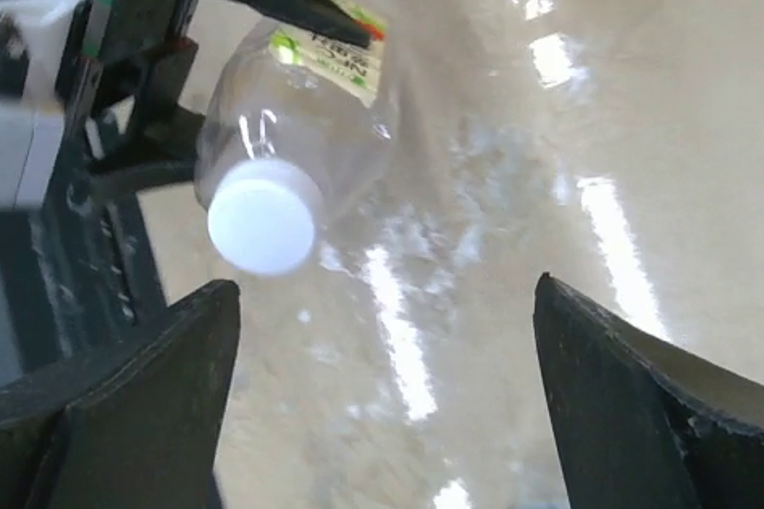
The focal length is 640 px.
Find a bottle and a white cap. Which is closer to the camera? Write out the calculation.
Bottle: at (299, 131), depth ≈ 25.1 cm
White cap: at (267, 206), depth ≈ 21.9 cm
Compare the depths: 21.9 < 25.1
Closer to the camera: white cap
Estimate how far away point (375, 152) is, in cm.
28.3
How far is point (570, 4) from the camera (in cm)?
42.6
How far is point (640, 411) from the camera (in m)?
0.086
